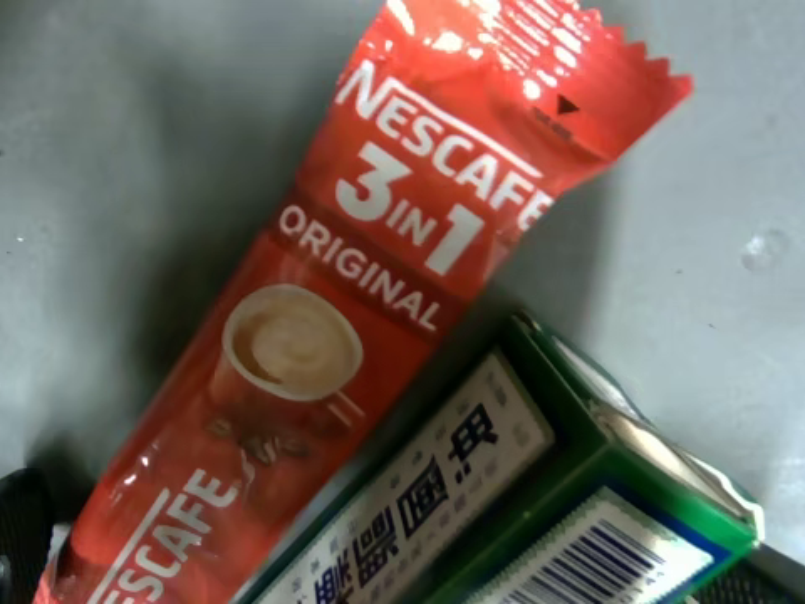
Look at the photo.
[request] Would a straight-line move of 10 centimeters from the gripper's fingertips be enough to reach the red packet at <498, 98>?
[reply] Yes.
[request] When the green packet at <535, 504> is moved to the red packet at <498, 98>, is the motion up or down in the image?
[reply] Up.
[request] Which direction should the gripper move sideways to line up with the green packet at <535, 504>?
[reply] Right.
